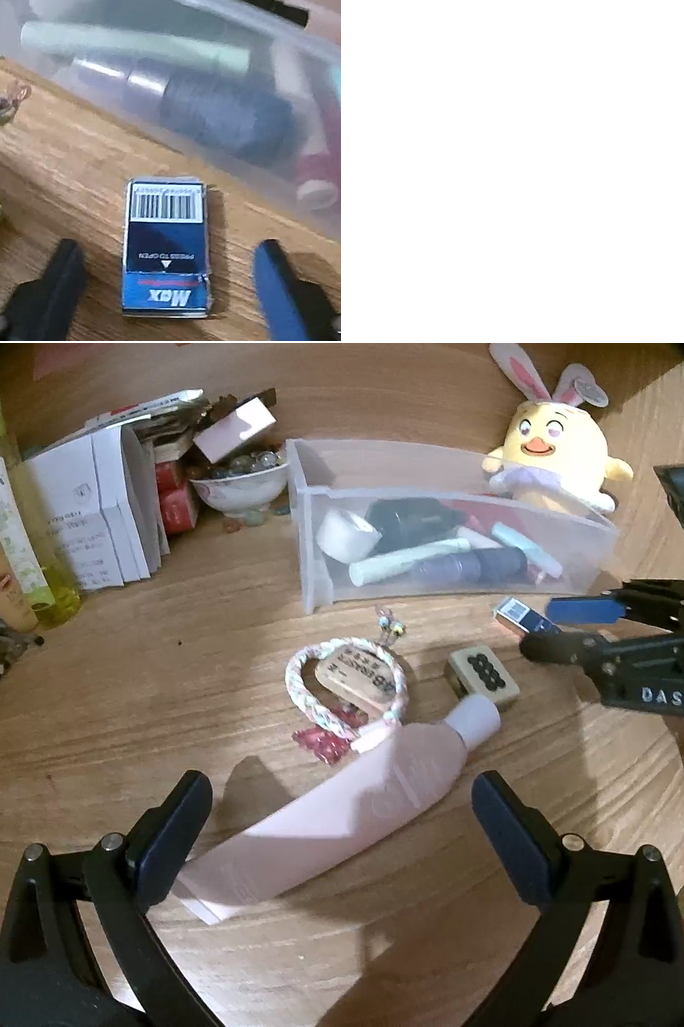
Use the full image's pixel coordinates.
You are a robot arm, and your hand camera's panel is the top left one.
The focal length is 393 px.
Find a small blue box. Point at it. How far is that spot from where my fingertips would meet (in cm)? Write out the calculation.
Where the fingertips would meet: pixel (168, 261), depth ≈ 12.9 cm
Small blue box: pixel (167, 248), depth ≈ 12.5 cm
Ahead = object depth - fingertip depth = 12.5 - 12.9 = -0.4 cm
Right of the fingertips ≈ 0.0 cm
Down from the fingertips ≈ -0.5 cm
Straight-line distance = sqrt(ahead^2 + right^2 + down^2) = sqrt((-0.4)^2 + 0.0^2 + (-0.5)^2) = 0.6 cm
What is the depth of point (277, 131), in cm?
11.3
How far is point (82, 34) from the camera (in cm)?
13.2
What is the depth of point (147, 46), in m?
0.118
